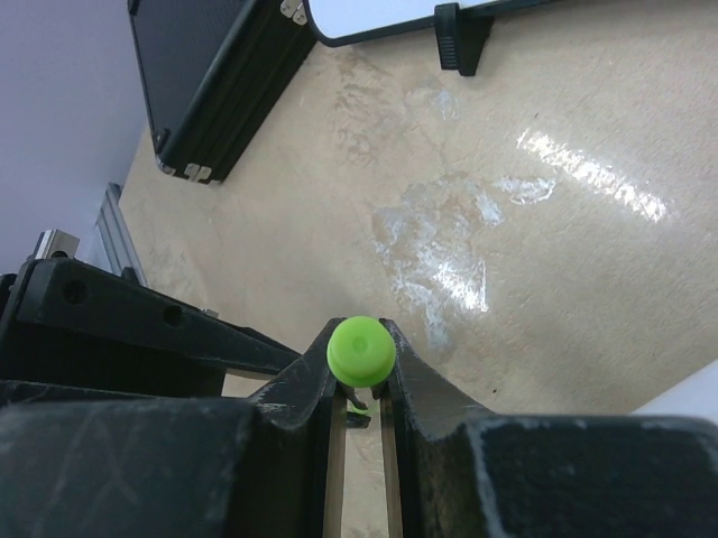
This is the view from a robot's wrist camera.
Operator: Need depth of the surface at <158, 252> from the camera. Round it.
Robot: The camera's distance to the surface at <158, 252> comes out to 21 inches.
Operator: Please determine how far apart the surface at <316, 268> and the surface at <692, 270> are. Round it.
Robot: Measured point to point, the surface at <316, 268> and the surface at <692, 270> are 9 inches apart.
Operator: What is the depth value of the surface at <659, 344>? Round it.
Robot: Seen from the camera, the surface at <659, 344> lies at a depth of 7 inches.
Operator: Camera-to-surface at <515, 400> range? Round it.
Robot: Looking through the camera, the surface at <515, 400> is about 8 inches away.
